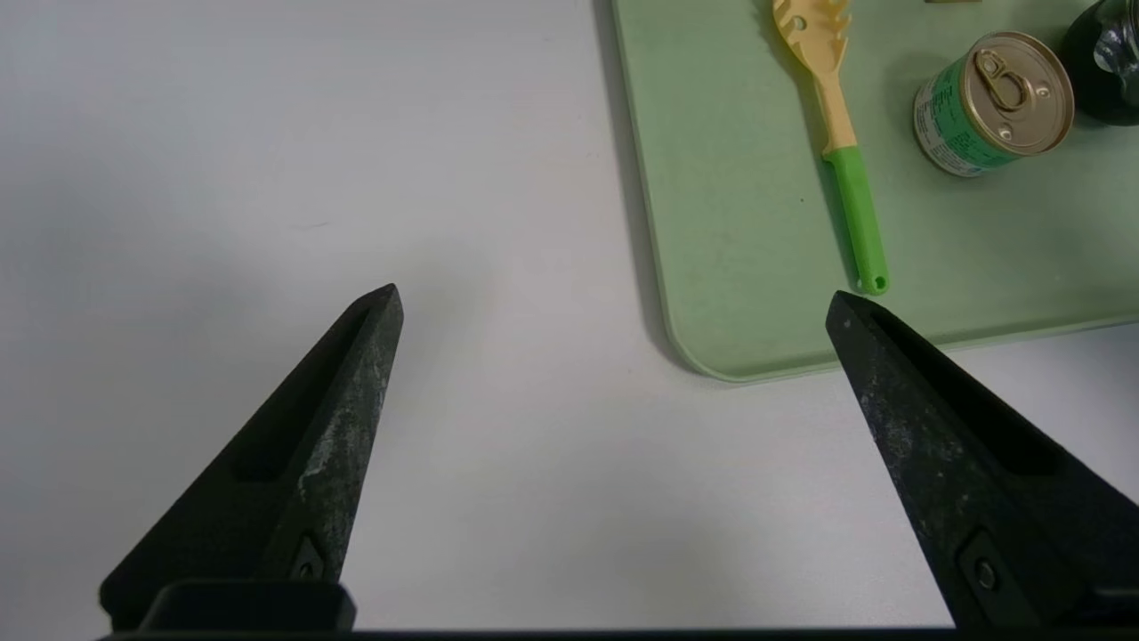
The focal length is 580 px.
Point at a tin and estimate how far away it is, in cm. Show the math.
Pixel: (994, 105)
Endpoints: (972, 47), (1011, 161)
Size in pixels = √((1011 − 972)² + (161 − 47)²) = 120 px
Real size ≈ 6.0 cm
Distance = focal length × real size / size in pixels = 580 × 6.0 / 120 = 29.0 cm
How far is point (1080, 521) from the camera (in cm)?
6.8
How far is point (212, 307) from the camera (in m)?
0.233
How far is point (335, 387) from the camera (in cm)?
8.9
